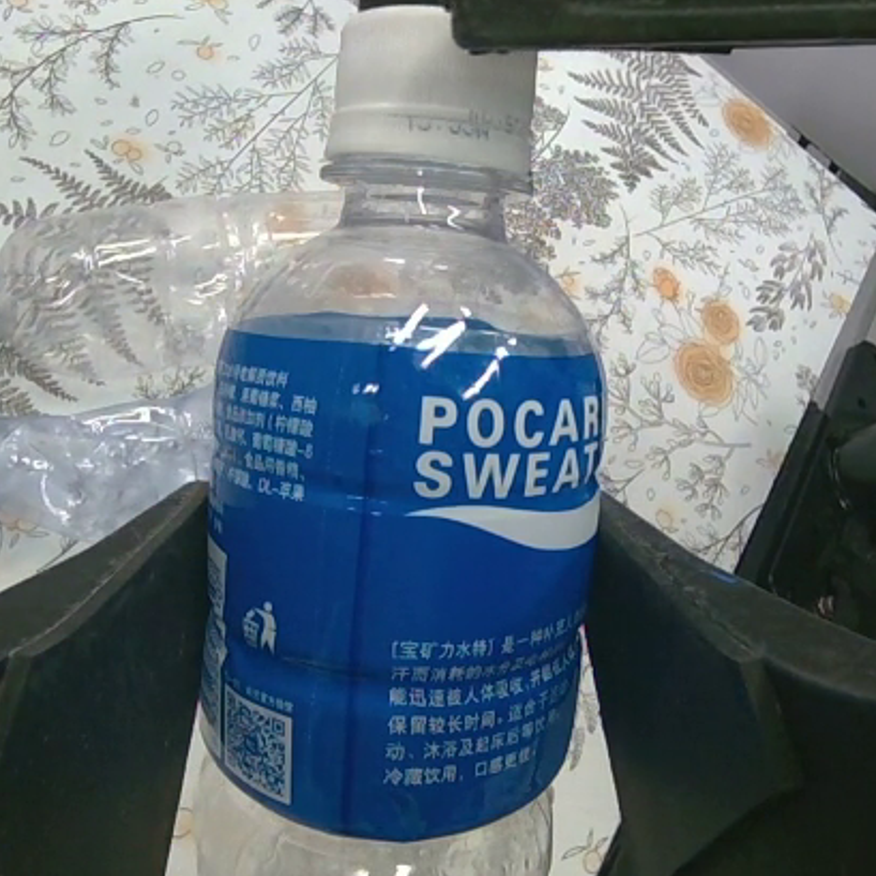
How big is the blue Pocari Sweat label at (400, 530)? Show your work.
Real size ≈ 6.7 cm
Edge pixels: (378, 838), (414, 347)
Apparent size = √((414 - 378)² + (838 - 347)²) = 492 px
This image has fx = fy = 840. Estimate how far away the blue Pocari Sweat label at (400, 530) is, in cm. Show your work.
Distance = focal length × real size / apparent size = 840 × 6.7 / 492 = 11.4 cm
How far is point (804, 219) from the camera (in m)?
0.554
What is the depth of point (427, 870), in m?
0.120
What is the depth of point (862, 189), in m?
0.624
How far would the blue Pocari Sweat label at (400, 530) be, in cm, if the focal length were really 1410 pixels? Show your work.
Distance = focal length × real size / apparent size = 1410 × 6.7 / 492 = 19.2 cm
